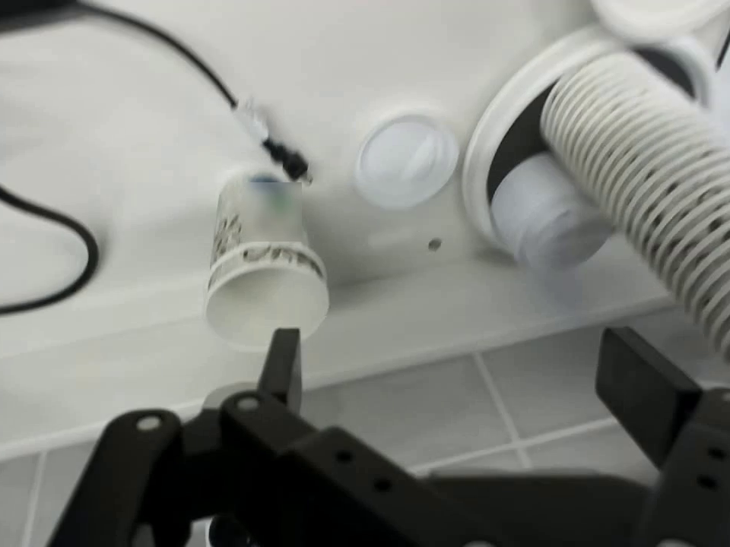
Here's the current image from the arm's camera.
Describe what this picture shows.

Dark gripper fingers are in front of a white surface with a white cup, a black cable, a round white disc and a ribbed white column by a round opening, with grey flooring below.

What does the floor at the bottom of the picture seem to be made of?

Probably tile

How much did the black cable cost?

Can't tell from the photo

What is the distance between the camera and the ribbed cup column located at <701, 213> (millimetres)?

335 millimetres

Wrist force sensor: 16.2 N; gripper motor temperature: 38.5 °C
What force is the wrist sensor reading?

The wrist force sensor reads 16.2 N.

